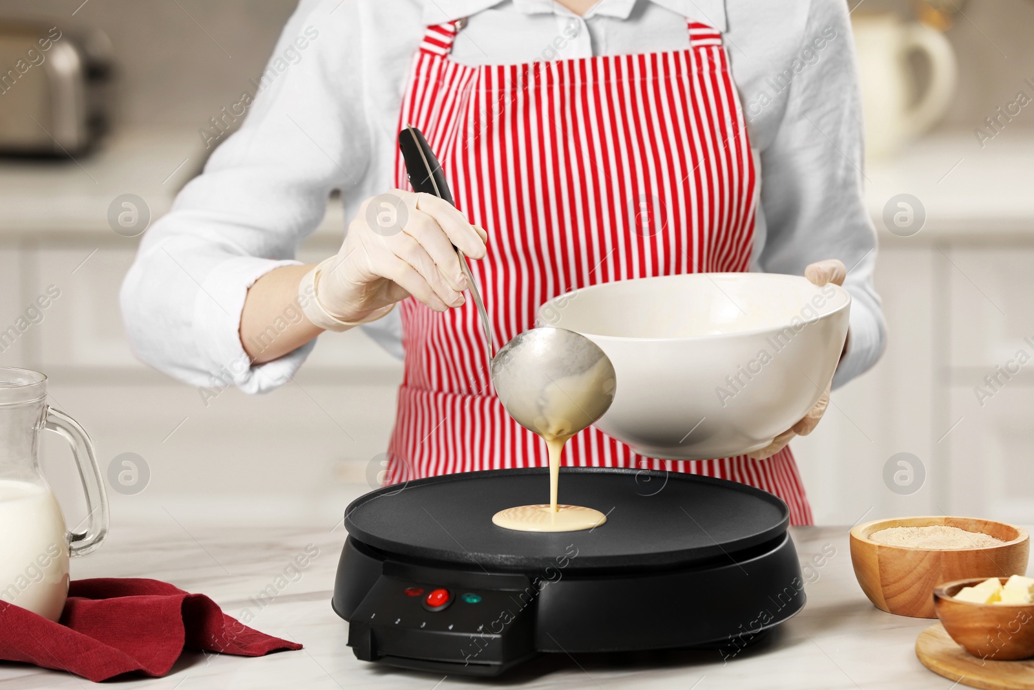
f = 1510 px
[request] Tell me the distance between the camera and the white ceramic mixing bowl near column 708, row 357.
[reply] 108.8 cm
[request] distance from the electric crepe maker near column 559, row 579 to the white latex glove near column 819, row 410?
[reply] 44.9 cm
[request] At what distance from the camera does the white latex glove near column 819, row 410 appear?
[reply] 132.5 cm
